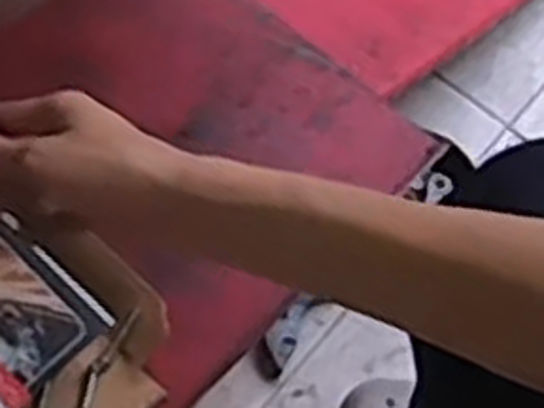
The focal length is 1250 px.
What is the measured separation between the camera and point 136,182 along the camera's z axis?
1.708ft

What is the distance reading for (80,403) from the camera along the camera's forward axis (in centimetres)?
75.2

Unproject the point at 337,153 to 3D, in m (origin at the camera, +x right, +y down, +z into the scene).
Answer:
(0.043, -0.034, 0.836)

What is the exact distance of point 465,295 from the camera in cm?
46.3

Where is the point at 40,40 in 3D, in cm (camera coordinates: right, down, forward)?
(-16.5, -11.6, 88.0)

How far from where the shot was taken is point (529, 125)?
1.211m

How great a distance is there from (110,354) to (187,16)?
10.13 inches

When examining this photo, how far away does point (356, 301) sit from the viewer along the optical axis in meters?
0.500

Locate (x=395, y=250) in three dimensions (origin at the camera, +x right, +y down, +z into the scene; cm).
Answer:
(4.7, 1.7, 47.6)

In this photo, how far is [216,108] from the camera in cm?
84.8

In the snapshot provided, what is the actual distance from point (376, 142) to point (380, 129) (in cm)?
1.1

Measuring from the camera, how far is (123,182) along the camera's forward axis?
20.54 inches

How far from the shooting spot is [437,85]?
3.994 ft

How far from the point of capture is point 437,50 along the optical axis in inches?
42.88
